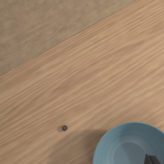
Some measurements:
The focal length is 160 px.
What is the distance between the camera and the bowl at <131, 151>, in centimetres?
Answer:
approximately 39.6 centimetres
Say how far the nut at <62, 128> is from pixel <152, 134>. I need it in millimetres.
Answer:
approximately 214 millimetres
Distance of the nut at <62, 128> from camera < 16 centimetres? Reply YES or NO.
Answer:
NO
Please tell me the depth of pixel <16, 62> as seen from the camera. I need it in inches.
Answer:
approximately 54.5 inches
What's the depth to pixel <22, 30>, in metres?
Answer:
approximately 1.438 metres
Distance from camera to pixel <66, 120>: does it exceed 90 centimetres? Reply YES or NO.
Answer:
NO
